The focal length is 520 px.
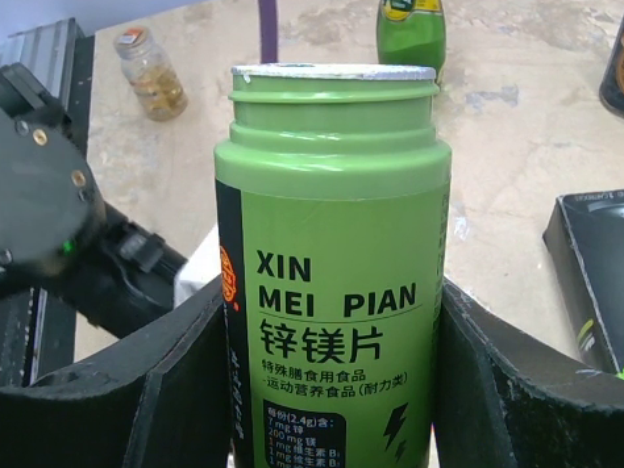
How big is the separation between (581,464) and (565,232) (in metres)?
0.347

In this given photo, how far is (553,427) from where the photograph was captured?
5.7 cm

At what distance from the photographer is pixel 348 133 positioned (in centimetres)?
8.7

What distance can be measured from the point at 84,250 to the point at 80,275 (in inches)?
1.59

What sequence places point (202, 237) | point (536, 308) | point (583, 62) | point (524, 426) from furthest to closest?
1. point (583, 62)
2. point (202, 237)
3. point (536, 308)
4. point (524, 426)

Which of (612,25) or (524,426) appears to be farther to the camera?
(612,25)

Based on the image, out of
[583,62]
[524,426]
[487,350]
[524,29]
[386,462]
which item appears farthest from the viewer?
[524,29]

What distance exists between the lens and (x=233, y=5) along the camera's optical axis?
71.0 centimetres

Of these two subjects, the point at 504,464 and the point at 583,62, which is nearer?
the point at 504,464

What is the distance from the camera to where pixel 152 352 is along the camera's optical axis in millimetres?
88

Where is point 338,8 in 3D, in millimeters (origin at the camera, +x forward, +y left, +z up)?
(662, -35, 293)

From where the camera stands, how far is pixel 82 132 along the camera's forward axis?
0.614m

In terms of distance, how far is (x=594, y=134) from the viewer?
1.544 feet

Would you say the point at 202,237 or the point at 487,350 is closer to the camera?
the point at 487,350

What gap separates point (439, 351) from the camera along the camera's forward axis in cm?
11.7

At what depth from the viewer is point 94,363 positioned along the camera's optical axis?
0.274 feet

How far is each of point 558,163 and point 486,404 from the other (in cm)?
43.6

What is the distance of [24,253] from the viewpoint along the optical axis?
0.653 feet

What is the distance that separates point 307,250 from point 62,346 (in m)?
0.428

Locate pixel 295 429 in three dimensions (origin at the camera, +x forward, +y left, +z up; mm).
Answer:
(104, 3, -39)

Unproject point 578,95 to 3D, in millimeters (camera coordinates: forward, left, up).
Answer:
(503, -269, 140)

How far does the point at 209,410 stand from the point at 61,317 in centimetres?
41.7

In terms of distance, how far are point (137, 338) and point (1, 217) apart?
13.5 centimetres
